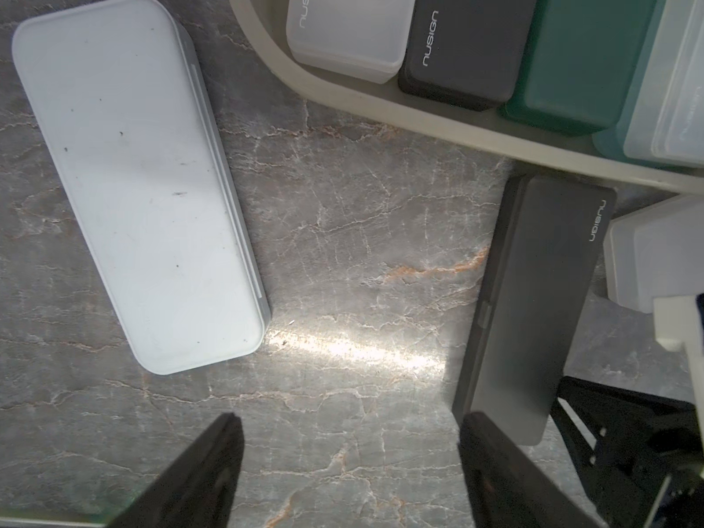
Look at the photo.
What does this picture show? It shows several plain rectangular cases on a grey marble-patterned surface and in a pale container, with black gripper fingers at the bottom edge.
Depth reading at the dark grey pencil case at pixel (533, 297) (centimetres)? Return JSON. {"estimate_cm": 22.0}
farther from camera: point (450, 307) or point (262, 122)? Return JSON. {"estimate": "point (450, 307)"}
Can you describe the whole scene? A pale, slightly bluish case with rounded corners lies at the left on a grey marble-look surface, and a dark grey case marked "nusign" lies at the right. A cream-rimmed container at the top holds more cases in translucent white, dark grey, green and a pale teal shade. Two blurry black gripper fingers reach in from the bottom, and another black and white mechanical device is at the lower right beside the dark case.
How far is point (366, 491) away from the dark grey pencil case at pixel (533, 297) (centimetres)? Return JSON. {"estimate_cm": 21.8}
